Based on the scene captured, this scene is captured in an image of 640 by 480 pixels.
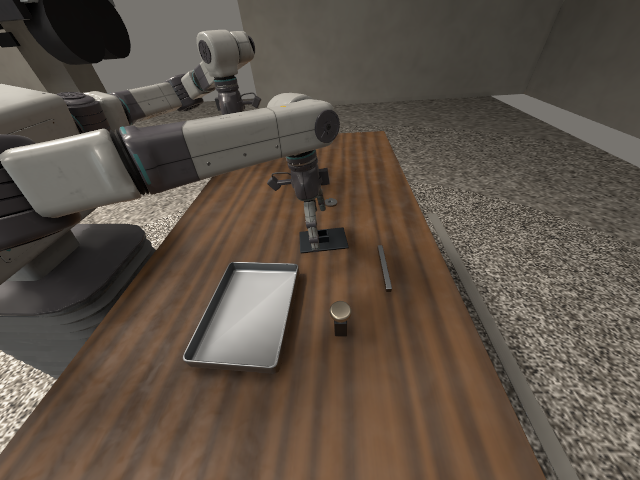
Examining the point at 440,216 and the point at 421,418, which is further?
the point at 440,216

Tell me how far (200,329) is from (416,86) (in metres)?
5.596

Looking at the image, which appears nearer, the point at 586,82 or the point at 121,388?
the point at 121,388

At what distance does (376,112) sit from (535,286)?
3.855 m

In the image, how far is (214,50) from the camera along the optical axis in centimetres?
57.5

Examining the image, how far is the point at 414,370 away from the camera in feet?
1.289

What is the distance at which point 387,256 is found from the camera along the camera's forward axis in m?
0.582

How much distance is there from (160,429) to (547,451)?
1334 mm

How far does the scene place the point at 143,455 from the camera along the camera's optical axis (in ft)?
1.097

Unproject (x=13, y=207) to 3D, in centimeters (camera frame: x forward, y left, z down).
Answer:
(22.4, 27.8, -2.9)

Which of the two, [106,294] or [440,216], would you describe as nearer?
[106,294]

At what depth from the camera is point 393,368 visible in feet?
1.303

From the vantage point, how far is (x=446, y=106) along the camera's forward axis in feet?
14.386

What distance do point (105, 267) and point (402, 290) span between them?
727 mm

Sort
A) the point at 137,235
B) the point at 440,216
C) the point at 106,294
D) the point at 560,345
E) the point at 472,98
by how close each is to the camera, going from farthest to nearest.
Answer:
the point at 472,98 > the point at 440,216 > the point at 560,345 > the point at 137,235 > the point at 106,294

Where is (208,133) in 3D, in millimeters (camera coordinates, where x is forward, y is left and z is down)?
(280, 126, -121)

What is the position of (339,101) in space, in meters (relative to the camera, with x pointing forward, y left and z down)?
(4.885, -0.385, -2.735)

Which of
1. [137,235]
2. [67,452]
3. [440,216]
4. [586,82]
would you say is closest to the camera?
[67,452]

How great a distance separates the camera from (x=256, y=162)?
13.04 inches

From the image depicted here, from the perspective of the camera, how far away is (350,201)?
2.515 ft

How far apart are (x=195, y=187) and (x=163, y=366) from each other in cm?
264.4

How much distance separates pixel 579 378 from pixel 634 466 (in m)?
0.295

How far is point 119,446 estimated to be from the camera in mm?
343
